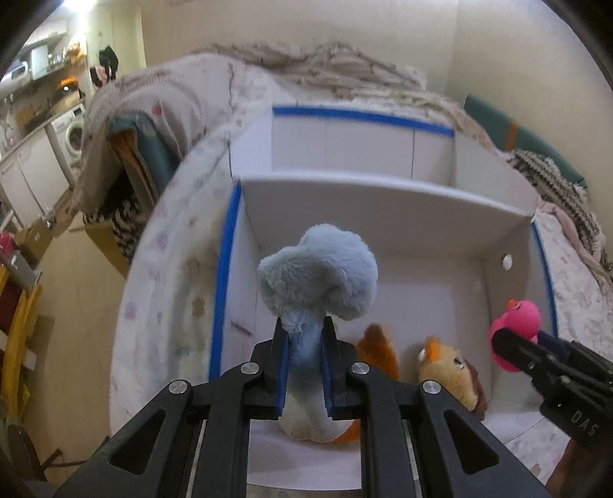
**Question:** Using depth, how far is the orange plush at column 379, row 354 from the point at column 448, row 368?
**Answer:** 7.0 centimetres

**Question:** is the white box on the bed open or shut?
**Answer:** it's open.

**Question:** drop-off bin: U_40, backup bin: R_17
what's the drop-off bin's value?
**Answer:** it's U_40

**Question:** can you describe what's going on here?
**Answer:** a black gripper is holding a fluffy light blue plush over a white box with blue edges that sits on a bed. there are other soft toys in the box, and a second black gripper on the right has something small and pink. a kitchen area with a washing machine is visible in the back left.

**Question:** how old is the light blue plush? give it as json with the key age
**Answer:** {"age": "can't tell from the photo"}

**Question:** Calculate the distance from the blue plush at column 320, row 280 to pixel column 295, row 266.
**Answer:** 1.1 centimetres

